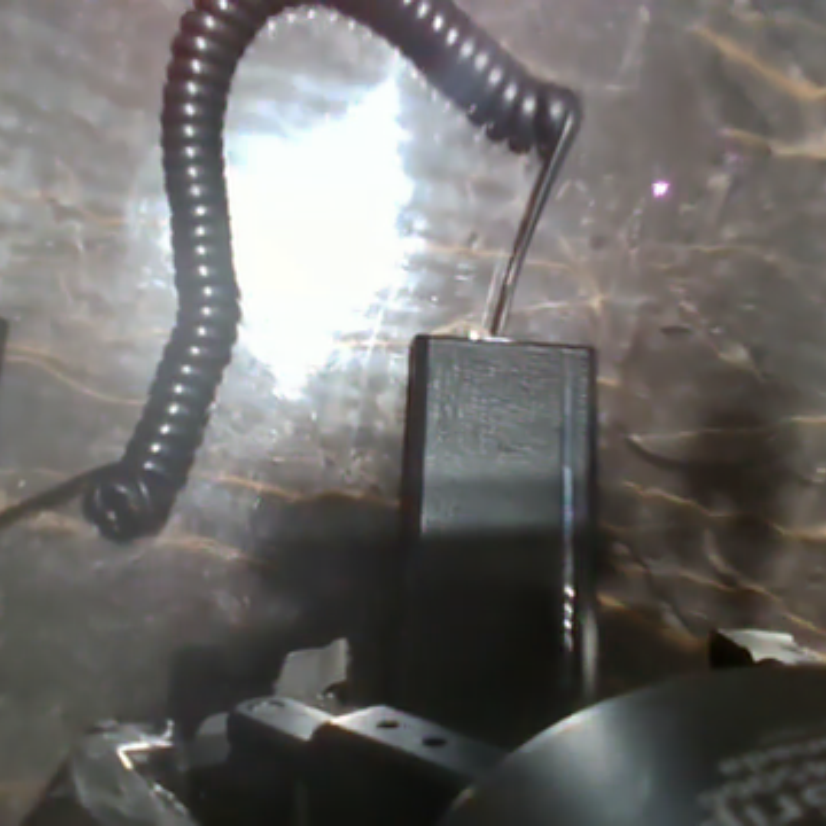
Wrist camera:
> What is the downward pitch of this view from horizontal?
roughly 84°
